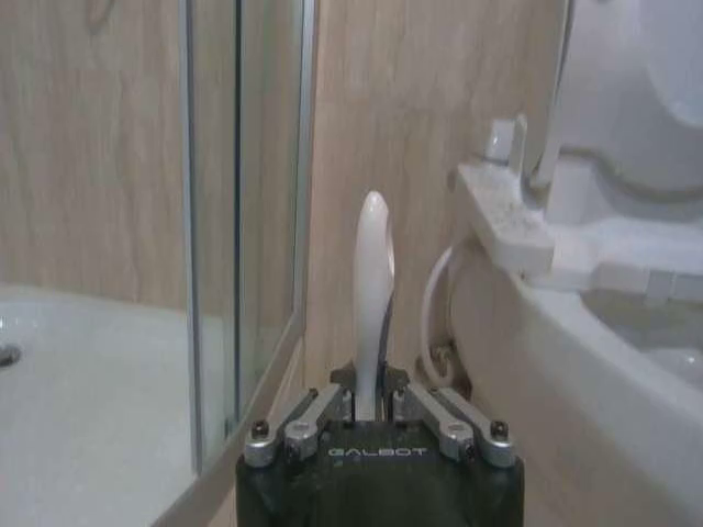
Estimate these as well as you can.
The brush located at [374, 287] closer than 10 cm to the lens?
No.

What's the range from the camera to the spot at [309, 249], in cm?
90.0 cm.

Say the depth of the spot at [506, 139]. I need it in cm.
67.6 cm.

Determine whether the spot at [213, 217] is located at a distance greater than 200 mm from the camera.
Yes.

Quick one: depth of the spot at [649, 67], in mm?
457 mm.

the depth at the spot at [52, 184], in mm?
912 mm.

